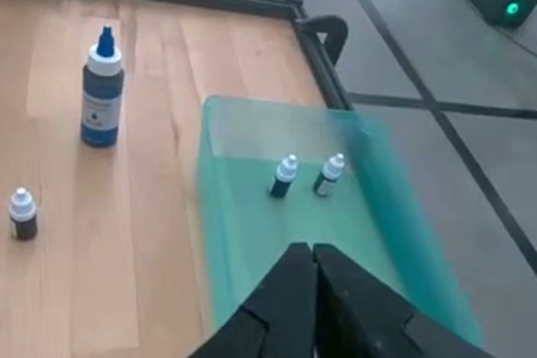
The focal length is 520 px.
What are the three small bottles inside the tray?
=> There are only two bottles in the tray.
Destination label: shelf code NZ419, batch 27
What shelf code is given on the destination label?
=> NZ419
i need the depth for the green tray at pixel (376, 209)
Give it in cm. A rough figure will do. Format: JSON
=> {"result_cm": 51}
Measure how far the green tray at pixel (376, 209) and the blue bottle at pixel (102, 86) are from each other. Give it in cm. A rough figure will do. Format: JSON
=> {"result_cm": 28}
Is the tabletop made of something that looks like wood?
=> Yes, it has a wood grain.
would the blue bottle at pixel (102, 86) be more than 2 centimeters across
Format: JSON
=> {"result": true}
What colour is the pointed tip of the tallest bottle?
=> Blue
